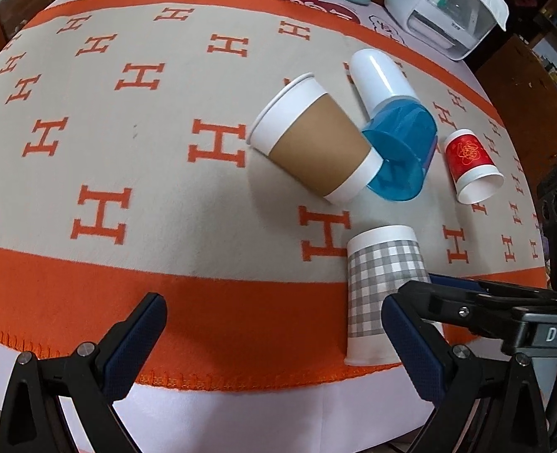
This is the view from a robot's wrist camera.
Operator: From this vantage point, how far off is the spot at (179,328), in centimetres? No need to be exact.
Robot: 15
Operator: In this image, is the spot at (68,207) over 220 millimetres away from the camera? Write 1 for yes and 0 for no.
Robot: 0
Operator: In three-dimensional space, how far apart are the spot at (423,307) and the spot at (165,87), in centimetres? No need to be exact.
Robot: 27
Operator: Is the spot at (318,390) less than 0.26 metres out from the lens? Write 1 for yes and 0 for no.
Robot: 1
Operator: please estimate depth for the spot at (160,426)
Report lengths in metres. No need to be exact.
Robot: 0.12
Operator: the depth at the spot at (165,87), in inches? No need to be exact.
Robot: 8
